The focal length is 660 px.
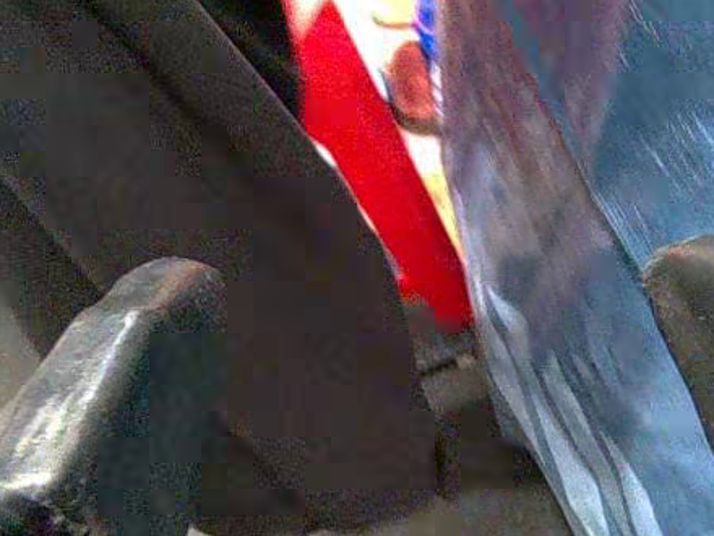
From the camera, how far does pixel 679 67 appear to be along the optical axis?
0.141m

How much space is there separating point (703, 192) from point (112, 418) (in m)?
0.138

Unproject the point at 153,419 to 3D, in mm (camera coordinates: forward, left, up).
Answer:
(72, 22, -16)

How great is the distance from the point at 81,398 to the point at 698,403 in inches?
3.21

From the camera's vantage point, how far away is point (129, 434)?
6.6cm

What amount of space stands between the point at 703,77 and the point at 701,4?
0.051 ft

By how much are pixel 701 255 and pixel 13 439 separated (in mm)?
85

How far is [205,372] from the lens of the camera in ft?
0.301

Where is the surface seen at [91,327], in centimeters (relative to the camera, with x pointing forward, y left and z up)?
(7.4, 2.9, -0.7)

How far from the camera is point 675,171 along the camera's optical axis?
0.504 ft

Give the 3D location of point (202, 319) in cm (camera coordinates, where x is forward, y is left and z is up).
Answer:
(9.0, 2.1, -0.7)

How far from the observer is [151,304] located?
0.254 feet

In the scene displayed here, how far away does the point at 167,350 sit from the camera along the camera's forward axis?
7.7cm

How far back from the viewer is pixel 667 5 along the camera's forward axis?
14.3 cm

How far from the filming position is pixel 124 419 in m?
0.066

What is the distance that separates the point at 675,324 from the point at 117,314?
0.077 m

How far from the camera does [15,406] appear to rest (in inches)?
2.62
